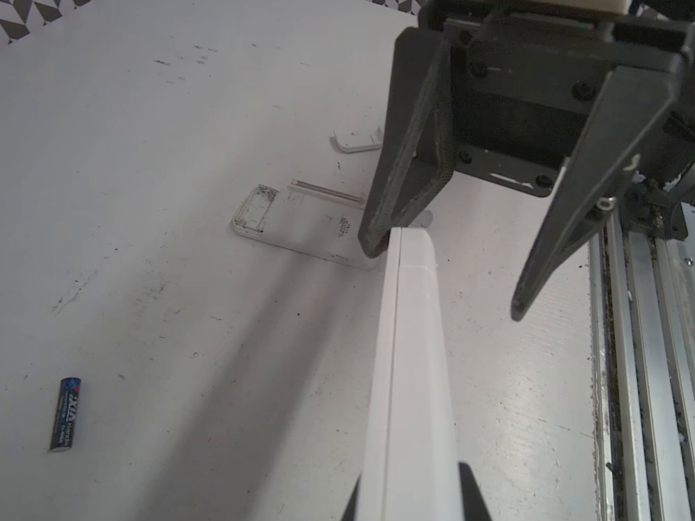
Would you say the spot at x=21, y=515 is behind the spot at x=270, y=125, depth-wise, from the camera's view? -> No.
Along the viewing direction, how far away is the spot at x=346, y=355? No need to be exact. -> 279 mm.
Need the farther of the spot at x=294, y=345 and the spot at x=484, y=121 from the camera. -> The spot at x=294, y=345.
